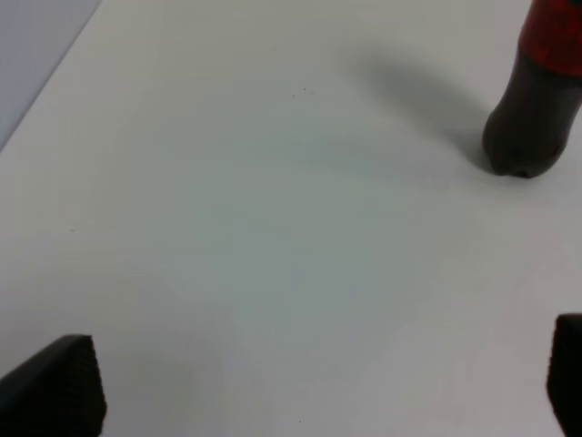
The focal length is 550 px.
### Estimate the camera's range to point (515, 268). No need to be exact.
0.40 metres

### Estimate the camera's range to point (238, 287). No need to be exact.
0.39 metres

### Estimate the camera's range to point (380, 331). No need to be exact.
0.37 metres

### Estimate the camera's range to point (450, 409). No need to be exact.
0.34 metres

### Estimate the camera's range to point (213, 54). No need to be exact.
0.54 metres

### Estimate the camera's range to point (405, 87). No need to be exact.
0.51 metres

